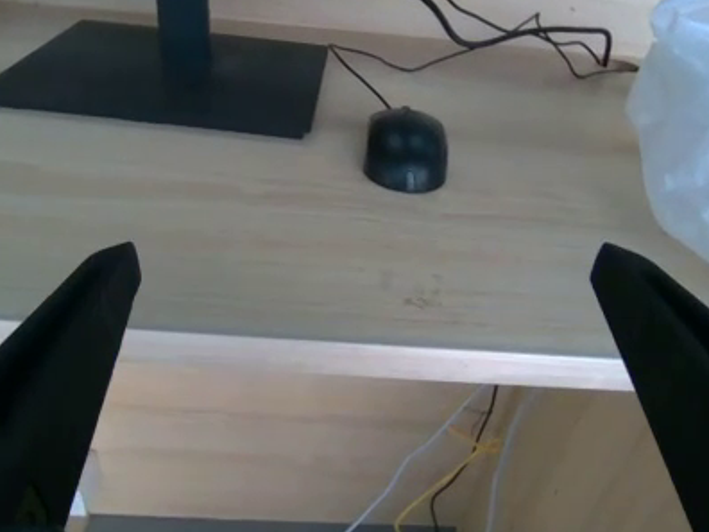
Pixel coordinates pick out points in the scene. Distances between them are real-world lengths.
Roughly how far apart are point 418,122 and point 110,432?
31.88 inches

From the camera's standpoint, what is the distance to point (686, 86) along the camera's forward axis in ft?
1.068

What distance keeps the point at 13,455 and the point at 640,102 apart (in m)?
0.424

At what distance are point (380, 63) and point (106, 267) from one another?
0.478 metres

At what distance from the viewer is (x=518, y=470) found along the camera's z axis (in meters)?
0.872

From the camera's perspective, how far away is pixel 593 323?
10.22 inches

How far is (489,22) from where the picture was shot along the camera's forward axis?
642 mm

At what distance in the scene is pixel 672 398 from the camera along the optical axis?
0.336 ft

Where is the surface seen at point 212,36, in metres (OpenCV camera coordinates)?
(-0.123, -0.198, 0.502)

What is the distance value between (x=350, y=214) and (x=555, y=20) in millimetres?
468

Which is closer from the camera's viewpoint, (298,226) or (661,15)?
(298,226)

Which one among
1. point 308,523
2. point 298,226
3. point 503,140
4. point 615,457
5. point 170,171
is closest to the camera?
point 298,226

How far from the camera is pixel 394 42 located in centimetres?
61.3

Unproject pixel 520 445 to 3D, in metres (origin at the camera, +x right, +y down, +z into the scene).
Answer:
(0.245, 0.267, 0.871)

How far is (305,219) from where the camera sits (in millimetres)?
307

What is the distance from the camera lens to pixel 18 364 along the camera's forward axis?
0.284 ft

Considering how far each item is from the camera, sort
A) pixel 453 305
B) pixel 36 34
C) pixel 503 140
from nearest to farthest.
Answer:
pixel 453 305 → pixel 503 140 → pixel 36 34

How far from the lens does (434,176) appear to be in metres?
0.349

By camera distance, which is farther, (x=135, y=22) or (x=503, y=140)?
(x=135, y=22)

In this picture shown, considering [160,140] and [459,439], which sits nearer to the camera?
[160,140]

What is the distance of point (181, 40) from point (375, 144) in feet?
0.653

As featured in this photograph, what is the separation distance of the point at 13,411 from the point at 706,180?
31.4 cm

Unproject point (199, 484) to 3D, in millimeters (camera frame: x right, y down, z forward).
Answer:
(-279, 393, 1023)
